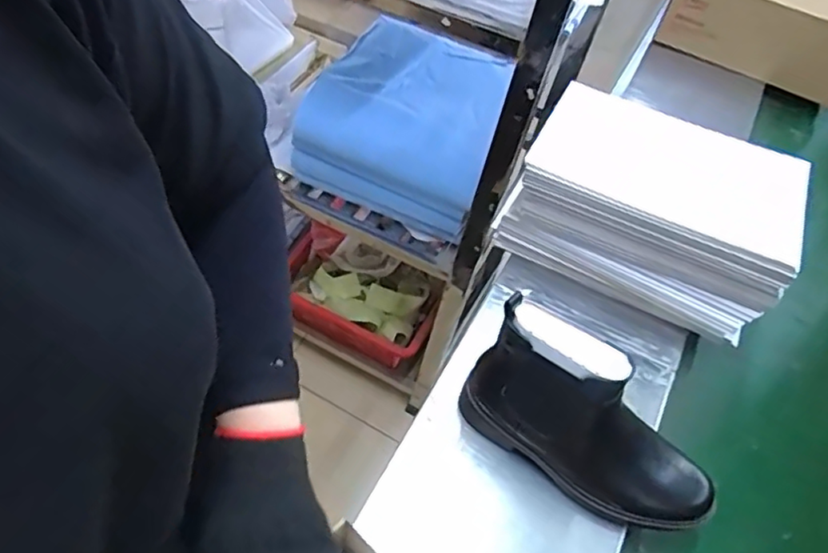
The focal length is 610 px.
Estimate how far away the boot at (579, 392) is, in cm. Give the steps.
Edge pixels: (485, 350), (711, 510)
Physical span ≈ 26.0 cm
Span in the image = √((711 − 485)² + (510 − 350)²) = 277 px
Depth = focal length × physical span ÷ span in the image = 610 × 26.0 ÷ 277 = 57.3 cm
